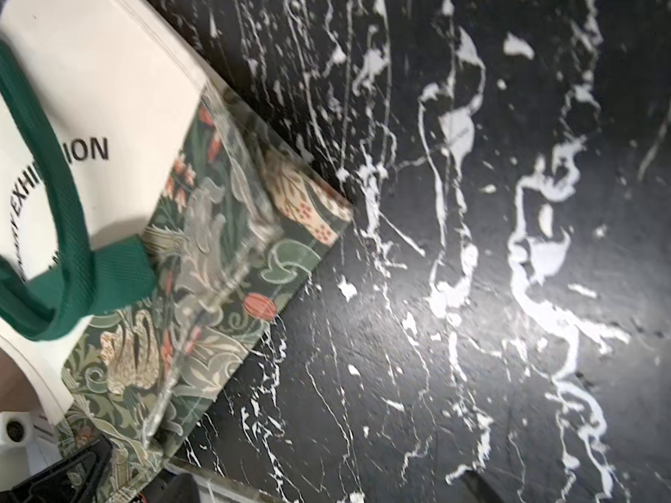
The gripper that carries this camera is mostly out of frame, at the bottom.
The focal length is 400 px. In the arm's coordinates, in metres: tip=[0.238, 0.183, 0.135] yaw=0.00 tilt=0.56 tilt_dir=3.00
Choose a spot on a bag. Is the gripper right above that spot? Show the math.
Bag: at (83, 116)
Spot straight below the gripper: (470, 287)
Gap right in the image ≈ -0.233 m
Gap up in the image ≈ 0.066 m
Image right, in the arm's axes = (cos(yaw), sin(yaw)) = (cos(0.00), sin(0.00)) = (1.000, 0.000)
Image up, in the arm's axes = (-sin(yaw), cos(yaw)) = (0.000, 1.000)
Move = gap right × image right + gap up × image up = -0.233 × (1.000, 0.000) + 0.066 × (0.000, 1.000) = (-0.233, 0.066) m
Goal = tip + move = (0.238, 0.183) + (-0.233, 0.066) = (0.005, 0.249) m
Distance to move = √((-0.233)² + 0.066²) = 0.242 m
Lined up (within 0.02 m)? 0.242 ≥ 0.02, so no
